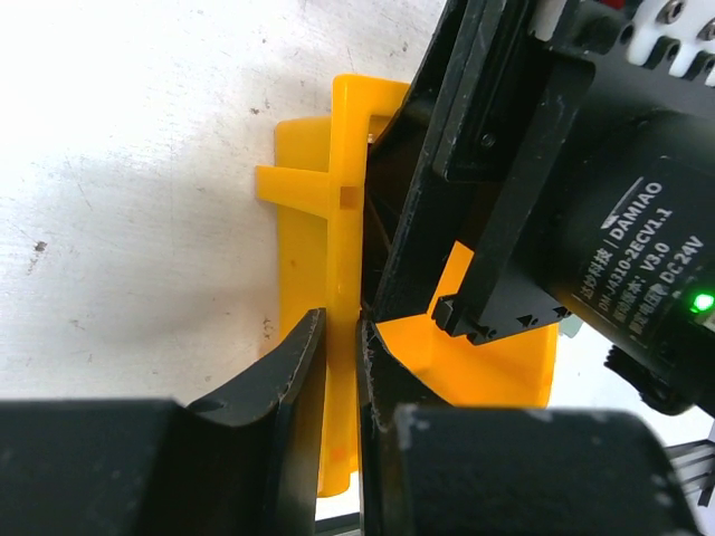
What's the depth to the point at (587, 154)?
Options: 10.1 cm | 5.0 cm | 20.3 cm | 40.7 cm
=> 10.1 cm
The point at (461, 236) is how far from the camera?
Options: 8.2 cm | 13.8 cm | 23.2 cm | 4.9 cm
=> 13.8 cm
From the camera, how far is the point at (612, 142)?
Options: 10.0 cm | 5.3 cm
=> 10.0 cm
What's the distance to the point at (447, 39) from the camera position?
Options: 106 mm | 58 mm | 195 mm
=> 106 mm
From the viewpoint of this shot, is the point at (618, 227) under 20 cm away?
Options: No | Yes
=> Yes
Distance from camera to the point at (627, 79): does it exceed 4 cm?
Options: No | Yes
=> Yes
